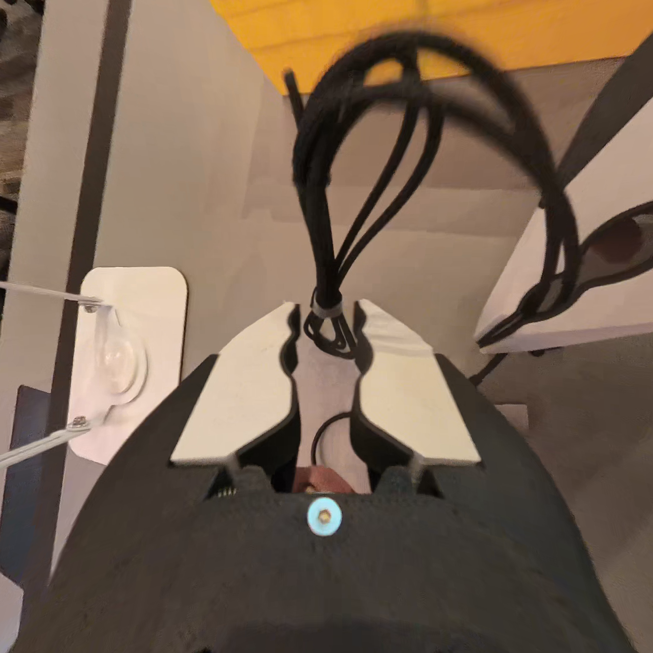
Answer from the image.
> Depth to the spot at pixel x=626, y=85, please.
About 8.5cm from the camera.
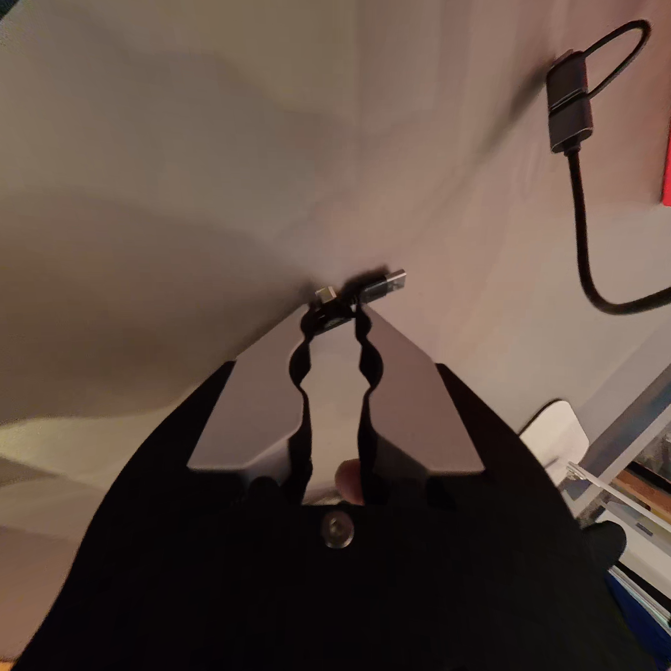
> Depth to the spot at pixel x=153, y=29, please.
About 9.6cm from the camera.
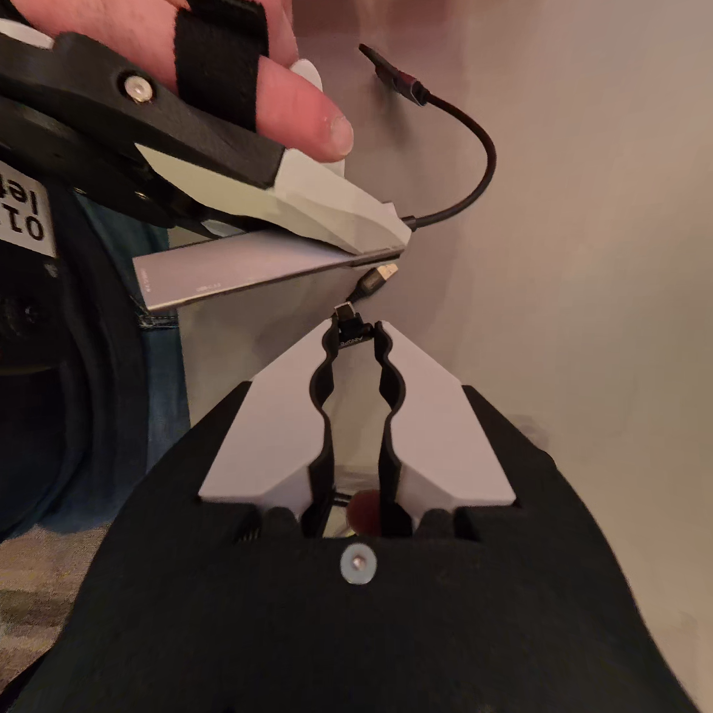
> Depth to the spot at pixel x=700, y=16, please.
About 18.2cm from the camera.
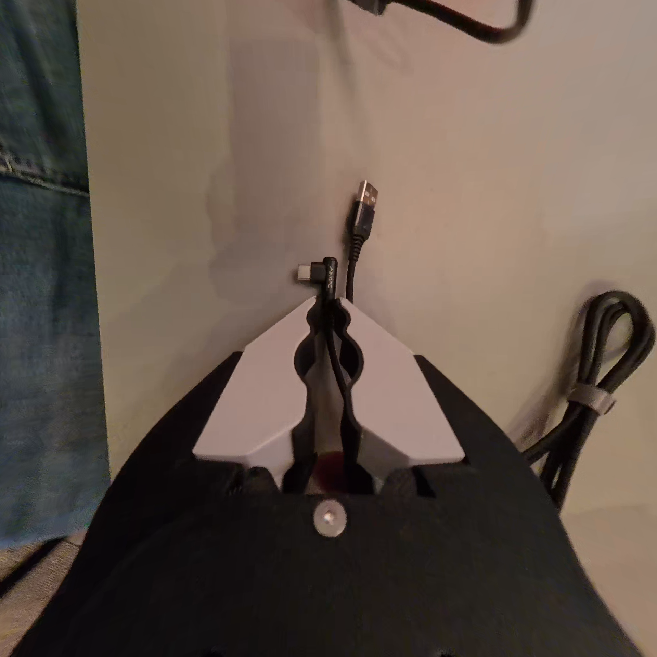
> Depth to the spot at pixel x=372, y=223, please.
About 15.5cm from the camera.
